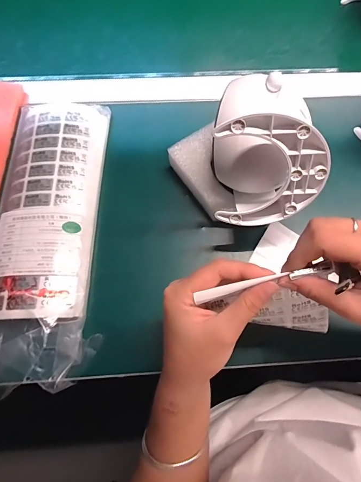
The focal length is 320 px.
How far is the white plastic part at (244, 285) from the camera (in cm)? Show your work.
Edge pixels: (193, 299), (289, 274)
Real span ~ 7.3 cm
Apparent span = sqrt((289 - 193)**2 + (299 - 274)**2) = 99 px
Distance = focal length * real span / apparent span = 320 * 7.3 / 99 = 23.6 cm
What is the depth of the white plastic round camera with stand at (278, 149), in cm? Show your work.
Edge pixels: (272, 72), (272, 222)
Real span ~ 14.9 cm
Apparent span = 222 - 72 = 150 px
Distance = focal length * real span / apparent span = 320 * 14.9 / 150 = 31.8 cm
